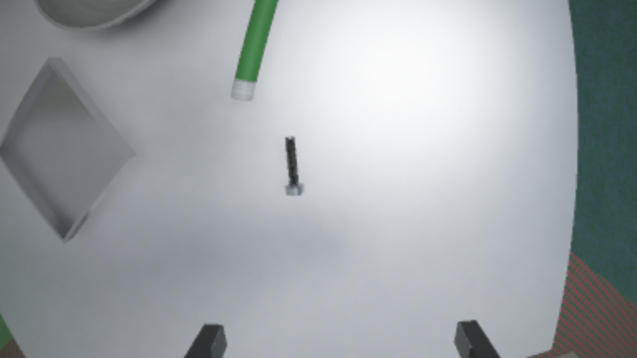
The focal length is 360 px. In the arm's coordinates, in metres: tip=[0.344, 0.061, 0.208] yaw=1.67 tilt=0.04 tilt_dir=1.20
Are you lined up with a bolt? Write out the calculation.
Bolt: at (292, 169)
Going straight down, the gripper lands at: (329, 192)
Offset right in the picture ≈ -0.027 m
Offset up in the picture ≈ 0.022 m
Picture right, in the arm's axes = (cos(yaw), sin(yaw)) = (cos(1.67), sin(1.67)) = (-0.099, 0.995)
Picture up, in the arm's axes = (-sin(yaw), cos(yaw)) = (-0.995, -0.099)
Move = offset right * picture right + offset up * picture up = -0.027 * (-0.099, 0.995) + 0.022 * (-0.995, -0.099) = (-0.019, -0.029) m
New position = tip + move = (0.344, 0.061) + (-0.019, -0.029) = (0.325, 0.032) m
Length of the move = sqrt((-0.019)^2 + (-0.029)^2) = 0.035 m
Lined up (within 0.02 m)? 0.035 >= 0.02, so no
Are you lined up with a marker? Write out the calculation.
Marker: at (262, 19)
Going straight down, the gripper lands at: (329, 192)
Offset right in the picture ≈ -0.044 m
Offset up in the picture ≈ 0.133 m
Picture right, in the arm's axes = (cos(yaw), sin(yaw)) = (cos(1.67), sin(1.67)) = (-0.099, 0.995)
Picture up, in the arm's axes = (-sin(yaw), cos(yaw)) = (-0.995, -0.099)
Move = offset right * picture right + offset up * picture up = -0.044 * (-0.099, 0.995) + 0.133 * (-0.995, -0.099) = (-0.128, -0.057) m
New position = tip + move = (0.344, 0.061) + (-0.128, -0.057) = (0.216, 0.004) m
Length of the move = sqrt((-0.128)^2 + (-0.057)^2) = 0.140 m
Lined up (within 0.02 m)? 0.140 >= 0.02, so no
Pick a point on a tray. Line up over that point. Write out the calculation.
Tray: at (62, 149)
Going straight down, the gripper lands at: (329, 192)
Offset right in the picture ≈ -0.240 m
Offset up in the picture ≈ 0.051 m
Picture right, in the arm's axes = (cos(yaw), sin(yaw)) = (cos(1.67), sin(1.67)) = (-0.099, 0.995)
Picture up, in the arm's axes = (-sin(yaw), cos(yaw)) = (-0.995, -0.099)
Move = offset right * picture right + offset up * picture up = -0.240 * (-0.099, 0.995) + 0.051 * (-0.995, -0.099) = (-0.027, -0.244) m
New position = tip + move = (0.344, 0.061) + (-0.027, -0.244) = (0.317, -0.183) m
Length of the move = sqrt((-0.027)^2 + (-0.244)^2) = 0.245 m
Lined up before the move (within 0.02 m)? 0.245 >= 0.02, so no
